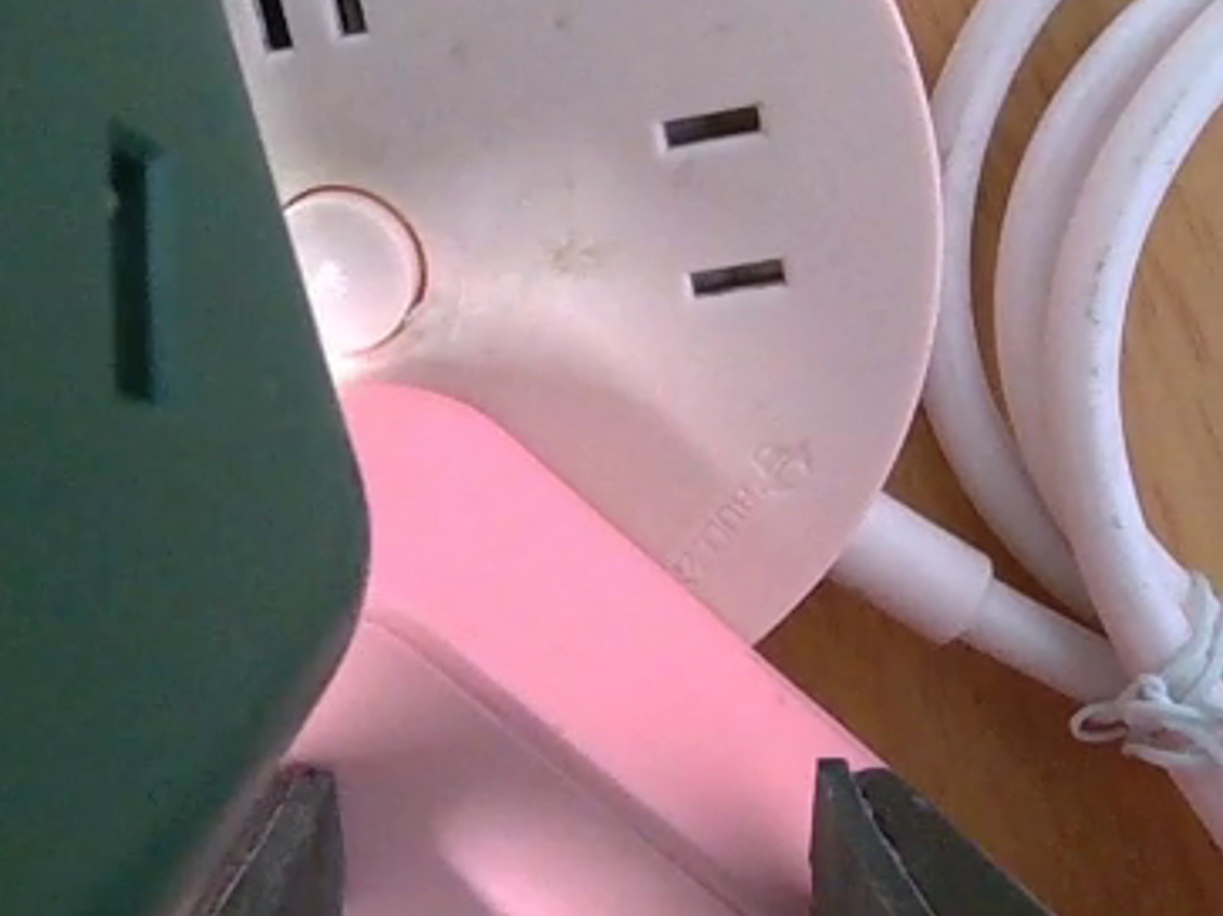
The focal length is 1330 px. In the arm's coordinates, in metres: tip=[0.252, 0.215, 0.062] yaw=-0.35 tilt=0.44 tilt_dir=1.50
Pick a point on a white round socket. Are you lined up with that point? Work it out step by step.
White round socket: pixel (557, 8)
Spot straight below the gripper: (584, 814)
Error right in the picture ≈ -0.002 m
Error up in the picture ≈ 0.062 m
Picture right, in the arm's axes = (cos(yaw), sin(yaw)) = (cos(-0.35), sin(-0.35)) = (0.939, -0.343)
Picture up, in the arm's axes = (-sin(yaw), cos(yaw)) = (0.343, 0.939)
Move = error right × picture right + error up × picture up = -0.002 × (0.939, -0.343) + 0.062 × (0.343, 0.939) = (0.019, 0.059) m
New position = tip + move = (0.252, 0.215) + (0.019, 0.059) = (0.271, 0.274) m
Distance to move = √(0.019² + 0.059²) = 0.062 m
Lined up (within 0.02 m)? 0.062 ≥ 0.02, so no
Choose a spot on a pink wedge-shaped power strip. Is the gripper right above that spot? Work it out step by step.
Pink wedge-shaped power strip: pixel (571, 766)
Spot straight below the gripper: (584, 814)
Error right in the picture ≈ 0.000 m
Error up in the picture ≈ 0.004 m
Picture right, in the arm's axes = (cos(yaw), sin(yaw)) = (cos(-0.35), sin(-0.35)) = (0.939, -0.343)
Picture up, in the arm's axes = (-sin(yaw), cos(yaw)) = (0.343, 0.939)
Move = error right × picture right + error up × picture up = 0.000 × (0.939, -0.343) + 0.004 × (0.343, 0.939) = (0.001, 0.004) m
New position = tip + move = (0.252, 0.215) + (0.001, 0.004) = (0.253, 0.219) m
Distance to move = √(0.001² + 0.004²) = 0.004 m
Lined up (within 0.02 m)? 0.004 < 0.02, so yes
